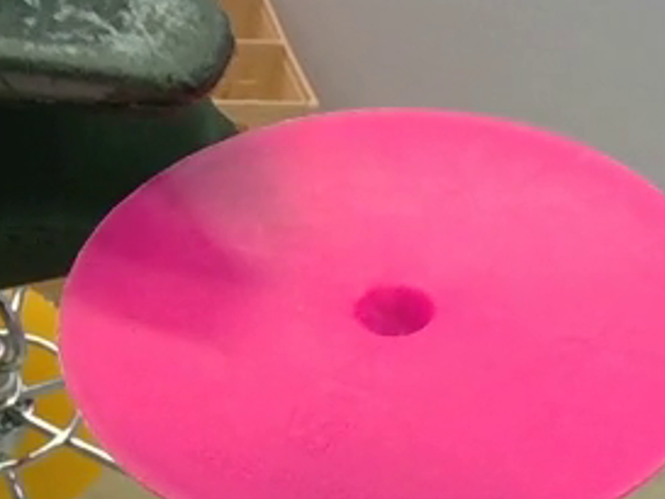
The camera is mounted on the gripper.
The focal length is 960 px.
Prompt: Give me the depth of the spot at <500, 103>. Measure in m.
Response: ~0.758 metres.

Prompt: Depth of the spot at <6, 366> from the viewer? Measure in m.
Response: ~0.274 metres.

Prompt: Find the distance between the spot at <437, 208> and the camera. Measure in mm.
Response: ~118 millimetres.

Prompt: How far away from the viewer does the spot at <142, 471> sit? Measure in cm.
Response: ~9.0 centimetres.

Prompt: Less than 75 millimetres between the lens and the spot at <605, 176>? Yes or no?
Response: No.

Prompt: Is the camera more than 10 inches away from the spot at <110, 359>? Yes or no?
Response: No.

